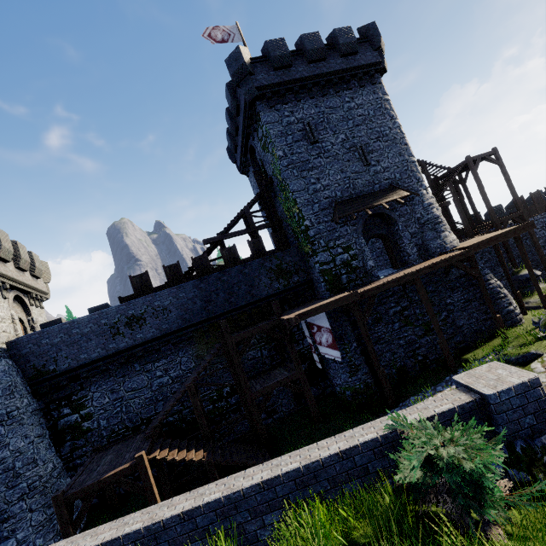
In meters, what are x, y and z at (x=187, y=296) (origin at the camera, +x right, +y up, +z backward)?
(-5.39, -1.47, -17.16)

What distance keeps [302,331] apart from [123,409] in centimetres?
1185

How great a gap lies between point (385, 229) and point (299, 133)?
889 centimetres

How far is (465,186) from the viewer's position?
27.5 metres

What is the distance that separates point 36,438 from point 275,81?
2411cm

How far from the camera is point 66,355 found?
1513 centimetres

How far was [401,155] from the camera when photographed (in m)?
19.4

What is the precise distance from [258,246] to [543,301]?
1805 cm

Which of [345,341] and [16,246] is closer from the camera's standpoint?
[345,341]

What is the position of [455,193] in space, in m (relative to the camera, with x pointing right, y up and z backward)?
(15.45, 6.73, -23.05)

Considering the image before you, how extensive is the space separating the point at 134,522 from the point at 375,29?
2791 cm

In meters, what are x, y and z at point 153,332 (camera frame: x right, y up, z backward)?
(-7.18, -3.55, -16.36)

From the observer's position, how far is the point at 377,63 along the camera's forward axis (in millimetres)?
19578

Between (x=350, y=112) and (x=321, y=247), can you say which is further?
(x=350, y=112)

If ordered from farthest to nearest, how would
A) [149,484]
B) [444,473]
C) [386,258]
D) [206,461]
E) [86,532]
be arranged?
1. [386,258]
2. [206,461]
3. [149,484]
4. [86,532]
5. [444,473]

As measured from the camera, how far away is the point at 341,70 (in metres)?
19.0

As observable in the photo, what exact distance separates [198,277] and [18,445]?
1167 cm

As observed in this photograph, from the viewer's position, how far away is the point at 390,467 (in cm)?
488

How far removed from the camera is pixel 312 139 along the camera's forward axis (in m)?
18.2

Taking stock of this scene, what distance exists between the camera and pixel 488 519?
329 centimetres

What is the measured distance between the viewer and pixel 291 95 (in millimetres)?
18641

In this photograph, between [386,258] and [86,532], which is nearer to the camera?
[86,532]

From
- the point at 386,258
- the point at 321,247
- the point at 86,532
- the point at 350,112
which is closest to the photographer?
the point at 86,532
